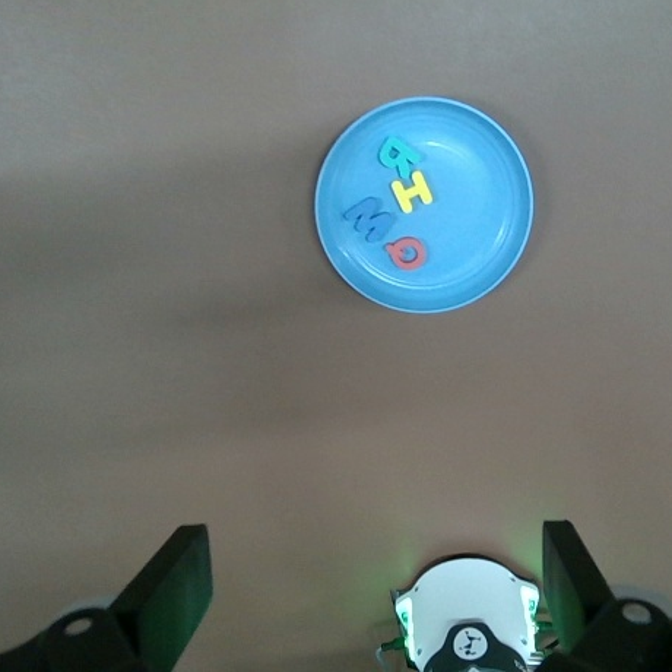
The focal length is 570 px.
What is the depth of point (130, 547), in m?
0.703
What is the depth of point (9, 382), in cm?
60.7
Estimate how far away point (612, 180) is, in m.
0.524
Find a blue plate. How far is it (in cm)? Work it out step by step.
Pixel: (422, 196)
Endpoints: (316, 205), (532, 205)
Size in the image = 532 - 316 = 216 px
Physical size ≈ 19.5 cm
Distance = focal length × physical size / size in the image = 570 × 19.5 / 216 = 51.5 cm
